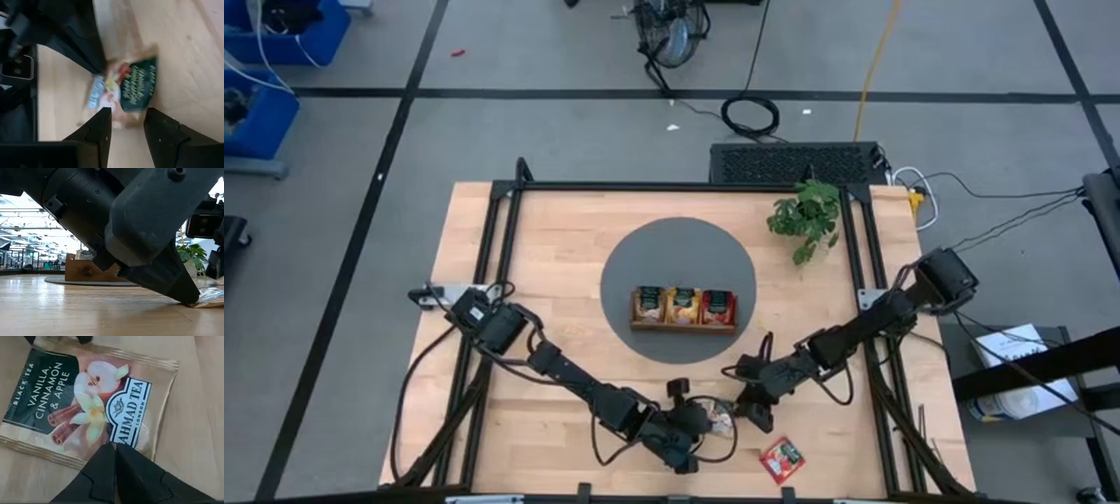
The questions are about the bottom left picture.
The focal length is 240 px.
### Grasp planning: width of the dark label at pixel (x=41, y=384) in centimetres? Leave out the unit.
3.1

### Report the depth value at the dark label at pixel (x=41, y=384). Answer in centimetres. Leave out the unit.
12.5

